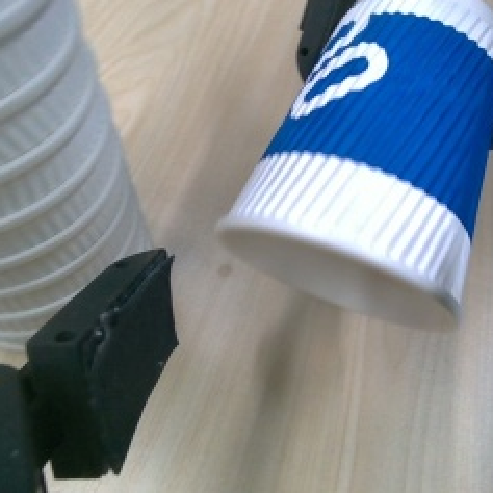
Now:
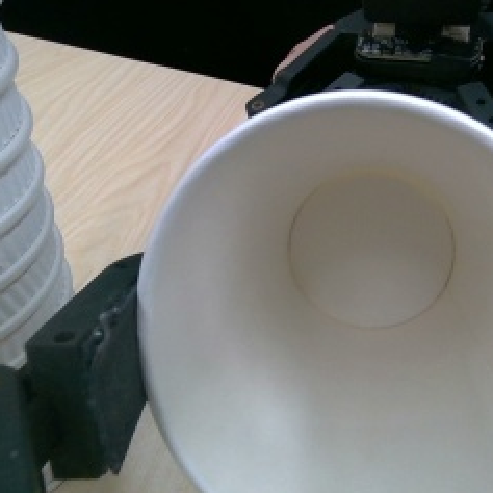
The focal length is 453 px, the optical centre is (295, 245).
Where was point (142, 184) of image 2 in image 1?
[174, 18]
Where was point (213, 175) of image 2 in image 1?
moved
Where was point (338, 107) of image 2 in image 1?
moved
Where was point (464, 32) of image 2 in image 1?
out of view
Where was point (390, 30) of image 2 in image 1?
out of view
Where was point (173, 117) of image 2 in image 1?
out of view
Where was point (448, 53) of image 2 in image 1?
out of view
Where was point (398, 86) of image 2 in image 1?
out of view
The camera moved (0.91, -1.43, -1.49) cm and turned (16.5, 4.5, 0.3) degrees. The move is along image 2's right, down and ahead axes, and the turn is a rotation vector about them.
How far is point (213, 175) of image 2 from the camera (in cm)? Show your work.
Same point in image 1: it moved, so can't triangulate
Depth ≈ 6.9 cm
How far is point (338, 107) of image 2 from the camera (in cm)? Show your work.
Same point in image 1: it moved, so can't triangulate
Depth ≈ 6.5 cm
